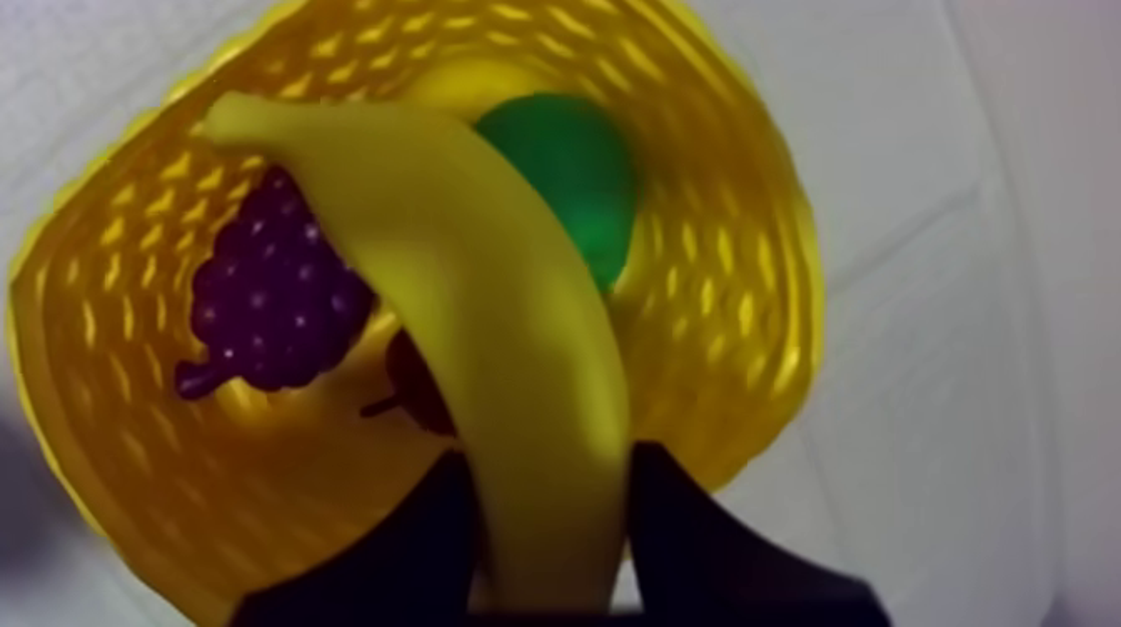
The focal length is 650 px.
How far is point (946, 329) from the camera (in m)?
0.317
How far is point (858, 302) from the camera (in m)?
0.297
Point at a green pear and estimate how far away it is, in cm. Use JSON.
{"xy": [576, 169], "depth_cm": 19.1}
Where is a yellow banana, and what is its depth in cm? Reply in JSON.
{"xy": [484, 284], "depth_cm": 10.2}
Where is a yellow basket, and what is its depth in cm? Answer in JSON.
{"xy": [100, 484], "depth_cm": 14.6}
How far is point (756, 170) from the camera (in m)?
0.174
